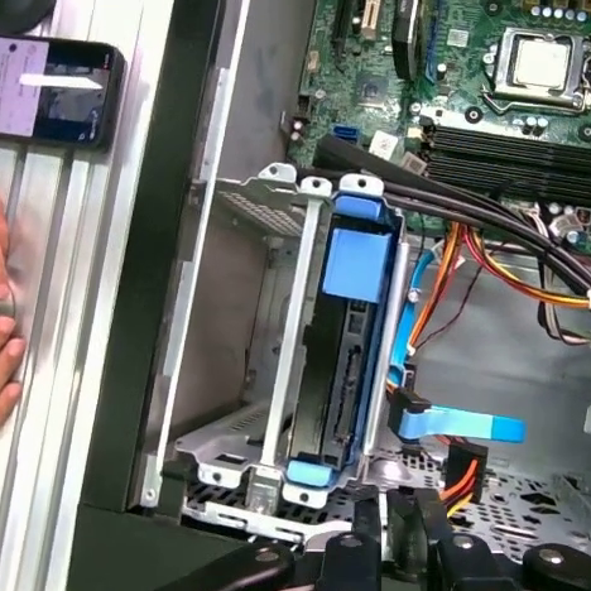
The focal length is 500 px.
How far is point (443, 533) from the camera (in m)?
0.115
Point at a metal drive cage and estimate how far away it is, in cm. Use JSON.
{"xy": [259, 380], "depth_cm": 35.5}
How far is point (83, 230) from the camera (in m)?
0.380
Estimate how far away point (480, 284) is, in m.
0.348
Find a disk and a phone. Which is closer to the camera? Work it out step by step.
Disk: at (347, 270), depth ≈ 19.6 cm
Phone: at (44, 106), depth ≈ 37.3 cm
Depths: 19.6 < 37.3
Closer: disk
